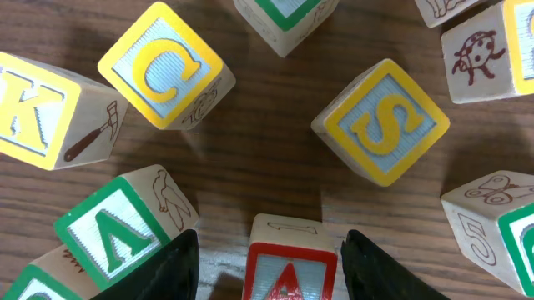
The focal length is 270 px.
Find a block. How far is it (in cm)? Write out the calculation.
Position in the image: (162, 67)
Opposite edges: (134, 106), (199, 38)
Size in pixels = sqrt((199 - 134)**2 + (106 - 38)**2) = 94 px
True size ~ 2.9 cm
Distance = focal length * true size / size in pixels = 270 * 2.9 / 94 = 8.3 cm
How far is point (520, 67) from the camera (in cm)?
8.2
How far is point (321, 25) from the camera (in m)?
0.111
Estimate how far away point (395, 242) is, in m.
0.118
